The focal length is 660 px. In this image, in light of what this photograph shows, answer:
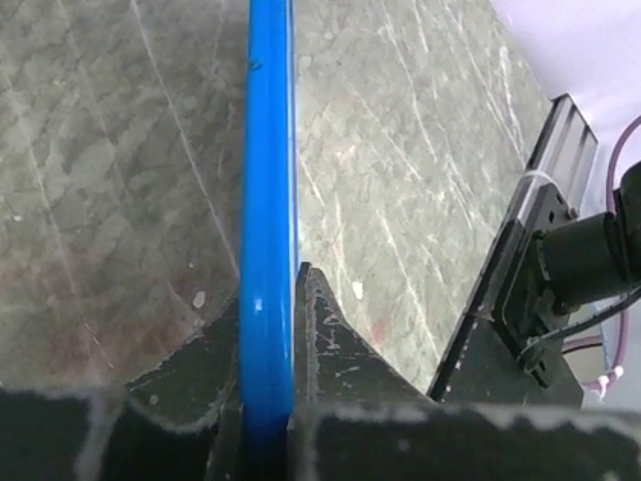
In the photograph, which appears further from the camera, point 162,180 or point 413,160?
point 413,160

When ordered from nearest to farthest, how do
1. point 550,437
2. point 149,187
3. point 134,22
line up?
point 550,437 → point 149,187 → point 134,22

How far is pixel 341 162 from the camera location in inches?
15.41

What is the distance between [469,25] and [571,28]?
0.153 m

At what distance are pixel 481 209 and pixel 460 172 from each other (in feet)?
0.106

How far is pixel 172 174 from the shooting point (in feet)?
0.975

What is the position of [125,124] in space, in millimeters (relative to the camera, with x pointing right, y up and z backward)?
(-86, 52, -288)

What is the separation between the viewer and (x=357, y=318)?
357mm

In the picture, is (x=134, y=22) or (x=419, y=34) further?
(x=419, y=34)

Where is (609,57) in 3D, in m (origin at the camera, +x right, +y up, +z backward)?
(0.307, 0.195, -0.684)

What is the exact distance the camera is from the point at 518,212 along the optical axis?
53.3cm

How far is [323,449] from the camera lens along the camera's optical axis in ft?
0.109

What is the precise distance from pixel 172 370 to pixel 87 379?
6.68 inches

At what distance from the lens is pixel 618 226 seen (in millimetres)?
467

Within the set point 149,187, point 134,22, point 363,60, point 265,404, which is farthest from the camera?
point 363,60

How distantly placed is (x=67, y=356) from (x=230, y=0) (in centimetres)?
22.3

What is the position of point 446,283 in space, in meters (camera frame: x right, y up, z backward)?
(0.082, -0.028, -0.430)

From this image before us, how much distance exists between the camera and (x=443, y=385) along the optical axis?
39.2 cm

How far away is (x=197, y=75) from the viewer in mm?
328

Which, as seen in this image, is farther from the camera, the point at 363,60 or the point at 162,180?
the point at 363,60

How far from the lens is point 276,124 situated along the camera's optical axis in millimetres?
100

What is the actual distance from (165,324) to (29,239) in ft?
0.207

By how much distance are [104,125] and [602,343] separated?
45.5 cm
